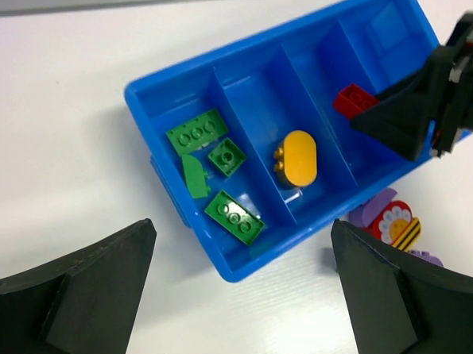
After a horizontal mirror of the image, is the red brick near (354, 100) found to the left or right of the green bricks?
left
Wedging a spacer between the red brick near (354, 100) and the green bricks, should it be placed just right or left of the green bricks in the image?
right
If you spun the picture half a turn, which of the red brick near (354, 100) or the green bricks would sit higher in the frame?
the green bricks
